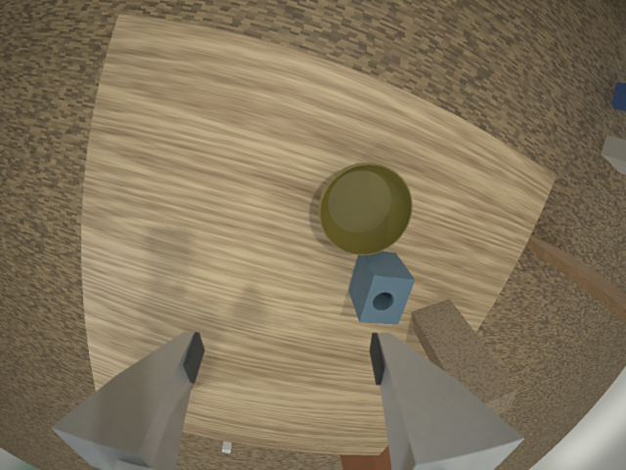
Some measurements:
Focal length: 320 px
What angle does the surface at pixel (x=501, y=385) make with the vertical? 0 degrees
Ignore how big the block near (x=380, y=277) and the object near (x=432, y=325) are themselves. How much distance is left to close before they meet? 2.7 inches
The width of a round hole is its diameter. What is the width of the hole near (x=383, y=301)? 1.1 inches
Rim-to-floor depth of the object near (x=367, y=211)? 1.4 inches
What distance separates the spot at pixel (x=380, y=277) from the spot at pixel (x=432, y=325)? 6.2 inches
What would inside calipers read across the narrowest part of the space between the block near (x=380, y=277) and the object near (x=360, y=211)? 0.4 inches
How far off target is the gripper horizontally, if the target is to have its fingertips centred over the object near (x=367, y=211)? 4.2 inches
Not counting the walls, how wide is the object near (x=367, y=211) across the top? 4.5 inches
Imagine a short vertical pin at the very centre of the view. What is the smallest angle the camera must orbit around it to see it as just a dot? 23 degrees
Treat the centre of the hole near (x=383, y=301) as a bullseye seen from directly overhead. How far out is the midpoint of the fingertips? 7.5 inches
